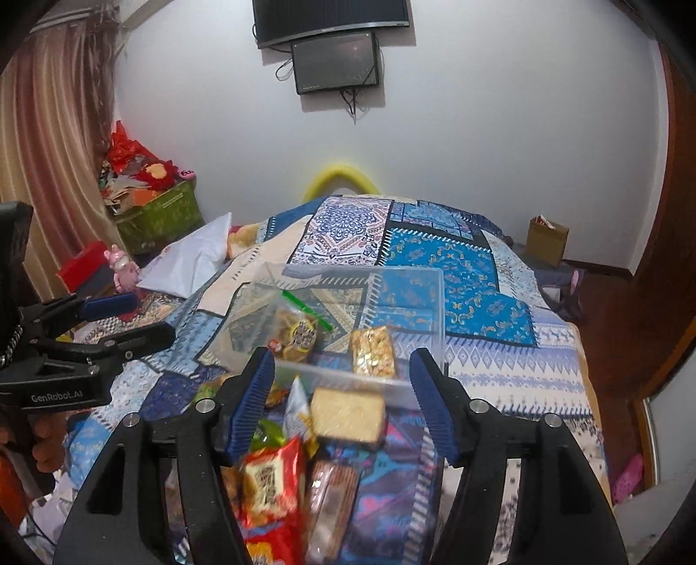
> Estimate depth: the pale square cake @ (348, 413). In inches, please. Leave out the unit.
9.4
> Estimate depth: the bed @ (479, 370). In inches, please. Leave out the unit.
11.3
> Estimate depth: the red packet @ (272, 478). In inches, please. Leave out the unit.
6.9
